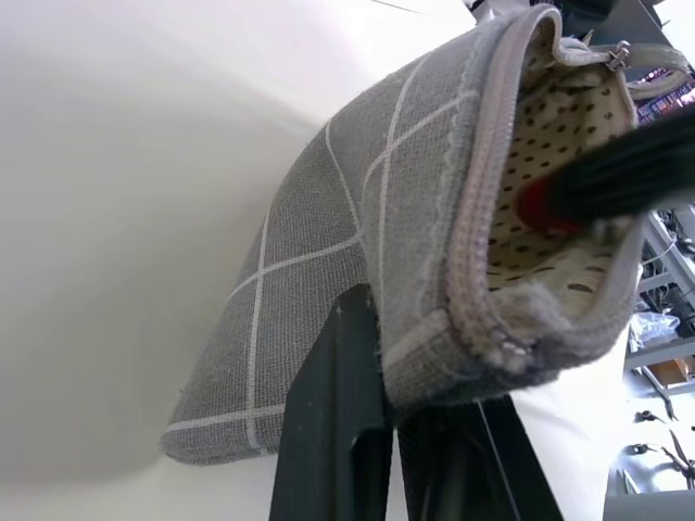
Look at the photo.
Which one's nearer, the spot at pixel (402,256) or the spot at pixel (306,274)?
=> From the camera's viewpoint, the closer of the spot at pixel (402,256) and the spot at pixel (306,274) is the spot at pixel (402,256).
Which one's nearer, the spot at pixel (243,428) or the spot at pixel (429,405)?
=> From the camera's viewpoint, the closer of the spot at pixel (243,428) and the spot at pixel (429,405) is the spot at pixel (429,405).
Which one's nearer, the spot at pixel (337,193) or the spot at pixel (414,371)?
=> From the camera's viewpoint, the closer of the spot at pixel (337,193) and the spot at pixel (414,371) is the spot at pixel (414,371).
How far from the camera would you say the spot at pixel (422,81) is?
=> In this image, the depth of the spot at pixel (422,81) is roughly 0.092 meters.
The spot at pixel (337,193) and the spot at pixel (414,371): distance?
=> The distance from the spot at pixel (337,193) to the spot at pixel (414,371) is 0.072 meters.
